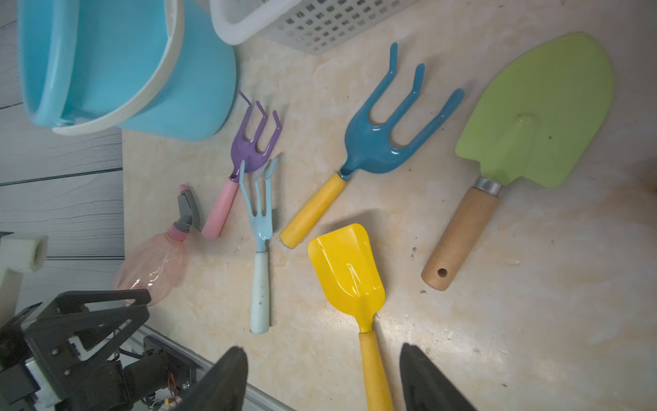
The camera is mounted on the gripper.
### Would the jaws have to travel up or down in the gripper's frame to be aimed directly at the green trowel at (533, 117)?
up

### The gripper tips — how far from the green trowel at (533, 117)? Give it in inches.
around 7.7 inches

